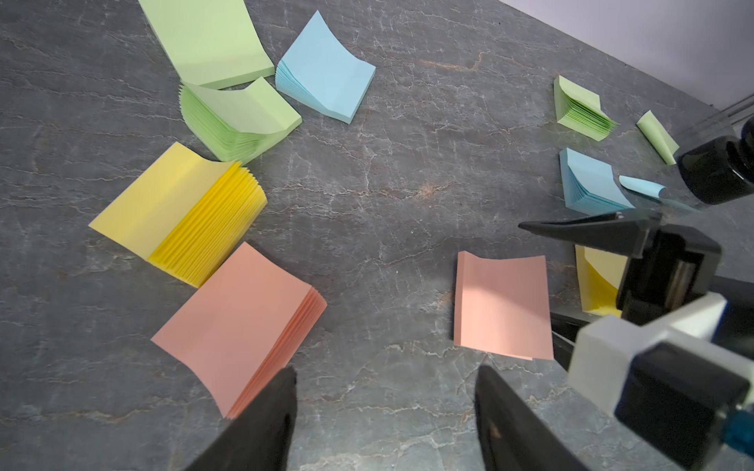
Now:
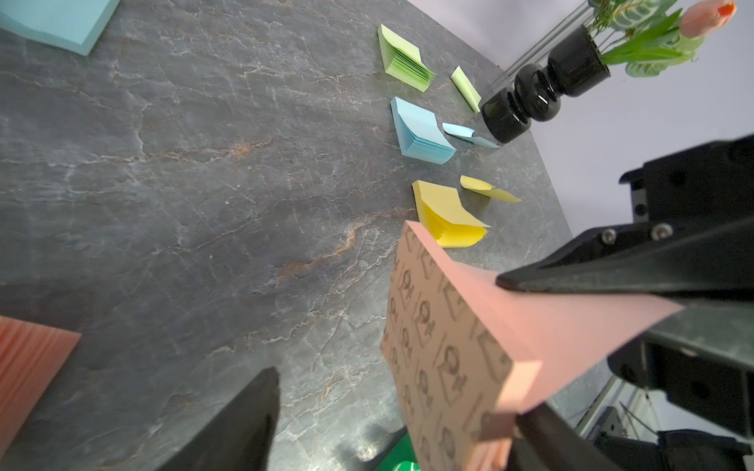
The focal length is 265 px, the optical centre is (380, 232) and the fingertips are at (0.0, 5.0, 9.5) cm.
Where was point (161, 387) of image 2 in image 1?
[357, 359]
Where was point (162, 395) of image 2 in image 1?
[357, 365]
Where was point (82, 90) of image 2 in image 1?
[343, 145]
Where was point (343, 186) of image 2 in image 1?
[502, 232]
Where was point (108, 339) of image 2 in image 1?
[336, 314]
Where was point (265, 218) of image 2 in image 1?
[436, 250]
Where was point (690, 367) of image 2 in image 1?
out of view
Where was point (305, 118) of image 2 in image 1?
[476, 167]
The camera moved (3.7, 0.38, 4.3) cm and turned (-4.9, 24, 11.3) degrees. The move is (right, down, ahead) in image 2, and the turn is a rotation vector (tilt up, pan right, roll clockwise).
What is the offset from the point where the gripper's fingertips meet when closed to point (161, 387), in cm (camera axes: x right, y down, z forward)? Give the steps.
In image 1: (357, 359)
Lens distortion: small
Without the rotation = (357, 359) rotated by (4.9, -24, -11.3) degrees = (265, 358)
Disparity in x = 265 - 161 = 104 px
Pixels from centre = 265 - 380 = -115 px
Depth = (focal length × move right - pixels from centre × move ahead) / disparity = (265 × 3.7 - (-115) × 4.3) / 104 = (980.5 - (-494.5)) / 104 = 1475 / 104 = 14.2 cm
Right of the camera ≈ -11.8 cm
Down from the camera ≈ 7.9 cm
From the fingertips = (right, down, depth) - fingertips = (-11.8, 7.9, 14.2) - (0.0, 5.0, 9.5) = (-11.8, 2.9, 4.7) cm
Between the fingers? no
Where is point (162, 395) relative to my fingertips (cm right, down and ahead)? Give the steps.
In image 1: (357, 365)
Lens distortion: small
Without the rotation = (357, 365) rotated by (4.9, -24, -11.3) degrees = (266, 364)
Disparity in x = 266 - 162 = 104 px
Pixels from centre = 266 - 380 = -114 px
Depth = (focal length × move right - pixels from centre × move ahead) / disparity = (265 × 3.7 - (-114) × 4.3) / 104 = (980.5 - (-490.2)) / 104 = 1470.7 / 104 = 14.1 cm
Right of the camera ≈ -11.6 cm
Down from the camera ≈ 8.2 cm
From the fingertips = (right, down, depth) - fingertips = (-11.6, 8.2, 14.1) - (0.0, 5.0, 9.5) = (-11.6, 3.2, 4.6) cm
Between the fingers? no
